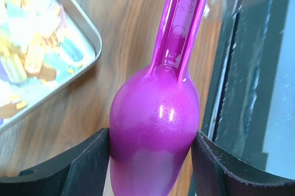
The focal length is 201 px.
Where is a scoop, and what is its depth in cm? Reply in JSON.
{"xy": [158, 107], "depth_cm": 10.7}
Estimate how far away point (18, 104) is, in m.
0.200
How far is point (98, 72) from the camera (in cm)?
24.4
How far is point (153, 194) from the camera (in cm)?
12.9
